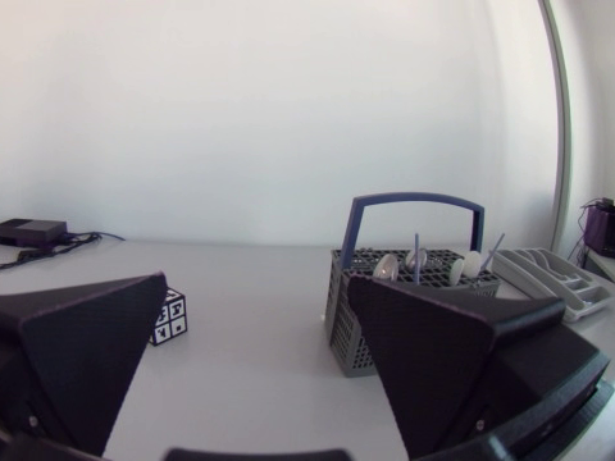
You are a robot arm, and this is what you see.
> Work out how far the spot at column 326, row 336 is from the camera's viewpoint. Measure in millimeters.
about 411 mm
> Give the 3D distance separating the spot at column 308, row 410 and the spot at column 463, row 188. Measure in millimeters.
about 917 mm
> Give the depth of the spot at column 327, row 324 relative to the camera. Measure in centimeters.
about 41.2 cm
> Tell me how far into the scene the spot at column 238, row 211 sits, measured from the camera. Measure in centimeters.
about 78.3 cm
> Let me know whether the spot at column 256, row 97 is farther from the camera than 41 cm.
yes
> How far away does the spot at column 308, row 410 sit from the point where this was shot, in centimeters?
about 26.7 cm
